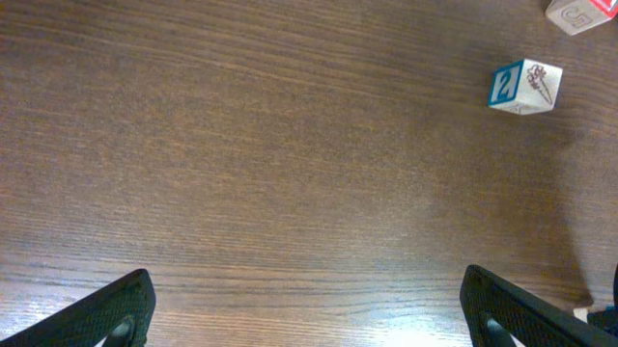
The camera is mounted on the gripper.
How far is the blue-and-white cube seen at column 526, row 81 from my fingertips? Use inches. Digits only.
8.6
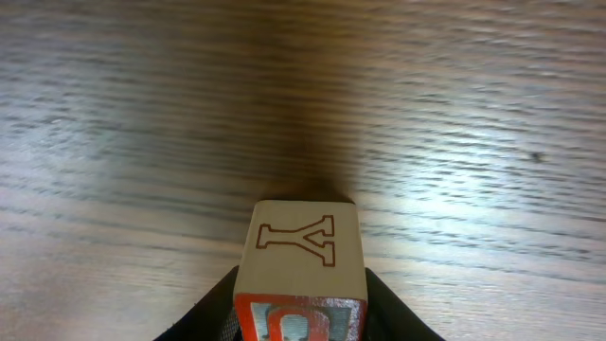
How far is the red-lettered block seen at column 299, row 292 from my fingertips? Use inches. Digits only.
1.1
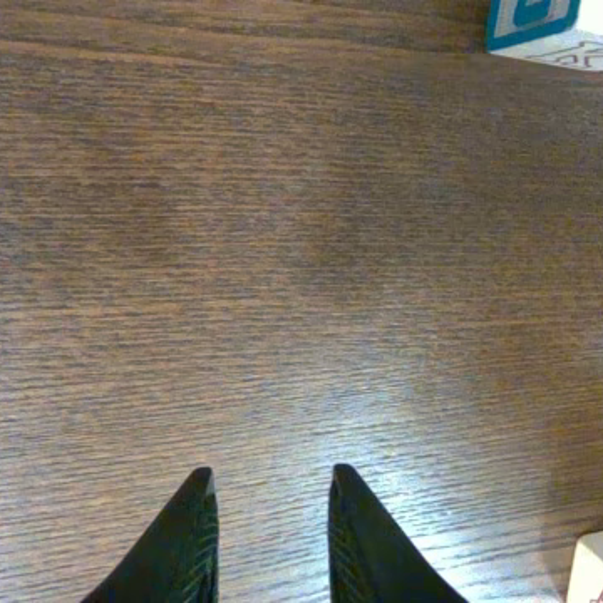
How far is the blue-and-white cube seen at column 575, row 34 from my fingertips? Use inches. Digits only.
4.1
